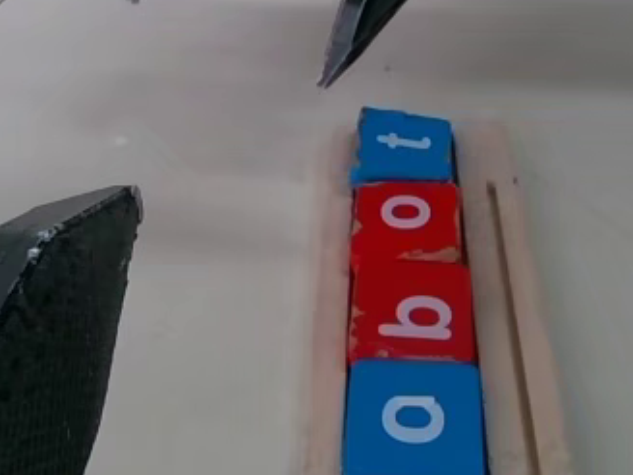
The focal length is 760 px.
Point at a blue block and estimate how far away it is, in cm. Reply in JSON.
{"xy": [415, 412], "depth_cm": 17.4}
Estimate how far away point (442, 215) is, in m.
0.22
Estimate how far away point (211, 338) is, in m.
0.20
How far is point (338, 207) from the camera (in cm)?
23.4
